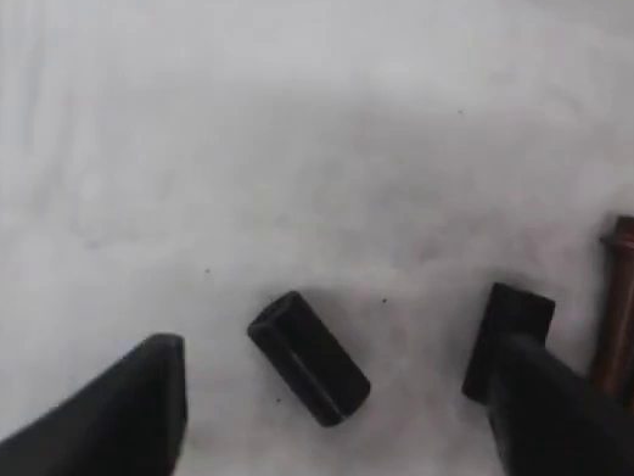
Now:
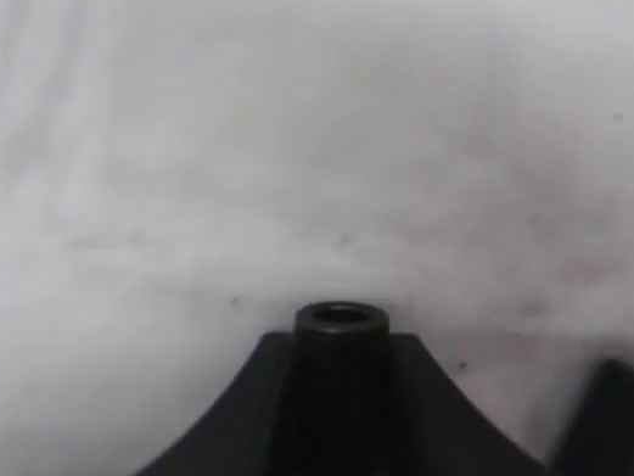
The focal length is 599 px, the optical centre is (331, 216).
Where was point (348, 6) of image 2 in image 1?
[281, 60]
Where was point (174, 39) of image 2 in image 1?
[166, 97]
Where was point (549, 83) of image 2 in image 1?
[433, 92]
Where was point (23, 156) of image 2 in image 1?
[74, 187]
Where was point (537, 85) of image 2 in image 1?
[424, 95]
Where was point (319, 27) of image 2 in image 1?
[263, 76]
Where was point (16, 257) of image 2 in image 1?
[74, 257]
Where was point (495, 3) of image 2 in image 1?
[384, 43]
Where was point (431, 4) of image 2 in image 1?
[338, 50]
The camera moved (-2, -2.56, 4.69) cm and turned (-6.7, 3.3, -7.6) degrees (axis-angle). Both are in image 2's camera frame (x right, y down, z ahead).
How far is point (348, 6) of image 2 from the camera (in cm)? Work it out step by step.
Same point in image 1: (281, 60)
Lens distortion: small
With the camera's turn undone = (281, 60) rotated by (6.7, -3.3, 7.6) degrees = (270, -26)
Parallax in x = 270 - 348 = -78 px
Pixels from centre = 270 - 331 = -61 px
Depth = (focal length * move right - pixels from centre * move ahead) / parallax = (599 * (-2) - (-61) * 4.69) / (-78) = (-1198 - (-286.09)) / (-78) = -911.91 / (-78) = 11.7 cm
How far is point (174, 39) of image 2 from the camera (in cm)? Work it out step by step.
Same point in image 1: (166, 97)
Lens distortion: small
With the camera's turn undone = (166, 97) rotated by (6.7, -3.3, 7.6) degrees = (145, -5)
Parallax in y = -5 - 39 = -44 px
Pixels from centre = -5 - 216 = -221 px
Depth = (focal length * move down - pixels from centre * move ahead) / parallax = (599 * (-2.56) - (-221) * 4.69) / (-44) = (-1533.44 - (-1036.49)) / (-44) = -496.95 / (-44) = 11.3 cm
